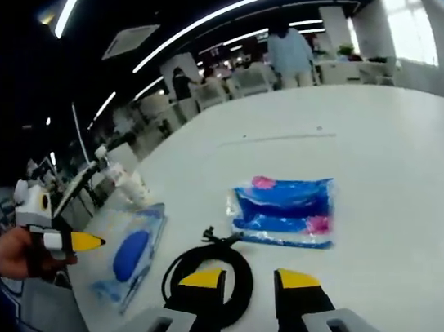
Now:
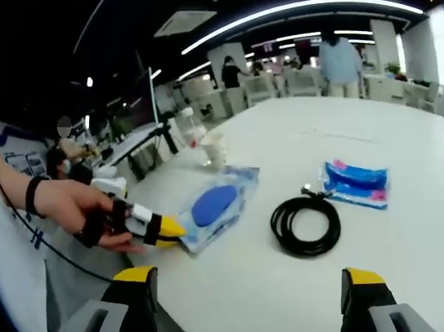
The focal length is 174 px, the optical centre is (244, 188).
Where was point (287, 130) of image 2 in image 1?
[216, 143]
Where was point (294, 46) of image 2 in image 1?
[243, 46]
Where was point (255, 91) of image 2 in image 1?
[206, 99]
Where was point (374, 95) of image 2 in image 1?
[329, 80]
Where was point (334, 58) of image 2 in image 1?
[284, 51]
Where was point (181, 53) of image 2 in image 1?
[133, 71]
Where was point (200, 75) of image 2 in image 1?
[156, 90]
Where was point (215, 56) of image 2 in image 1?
[167, 69]
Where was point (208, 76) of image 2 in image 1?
[162, 90]
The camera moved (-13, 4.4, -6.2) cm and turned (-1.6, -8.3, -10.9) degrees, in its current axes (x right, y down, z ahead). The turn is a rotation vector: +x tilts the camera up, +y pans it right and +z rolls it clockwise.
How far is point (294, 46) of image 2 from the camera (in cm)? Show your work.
Same point in image 1: (243, 46)
Lens distortion: too large to triangulate
Depth by eye ~ 227.0 cm
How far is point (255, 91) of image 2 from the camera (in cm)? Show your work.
Same point in image 1: (206, 99)
Lens distortion: too large to triangulate
Depth by eye ~ 259.5 cm
